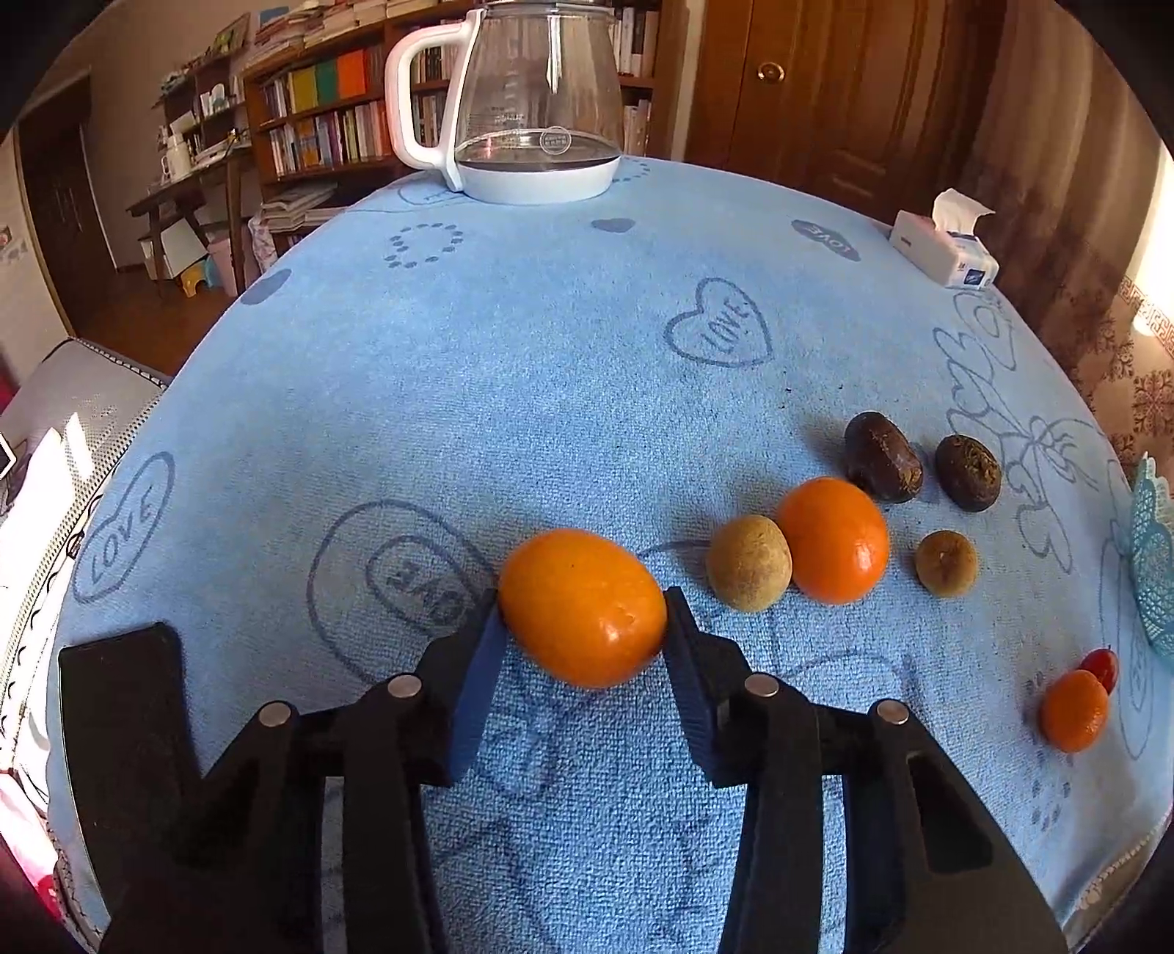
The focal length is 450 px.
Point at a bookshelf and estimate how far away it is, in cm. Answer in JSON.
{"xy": [336, 133], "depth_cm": 106.1}
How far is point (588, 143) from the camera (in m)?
0.280
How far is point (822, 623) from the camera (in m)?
0.128
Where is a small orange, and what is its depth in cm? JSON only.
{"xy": [580, 604], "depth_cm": 9.6}
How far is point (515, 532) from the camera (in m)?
0.141
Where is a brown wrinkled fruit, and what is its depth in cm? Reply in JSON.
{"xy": [882, 461], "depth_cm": 14.1}
